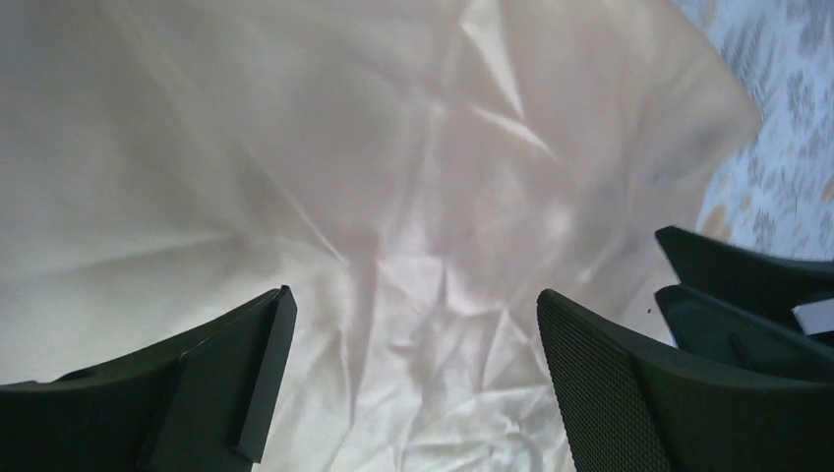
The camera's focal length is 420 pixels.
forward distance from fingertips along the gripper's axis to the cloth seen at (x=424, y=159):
2.3 in
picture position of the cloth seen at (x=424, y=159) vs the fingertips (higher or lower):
higher
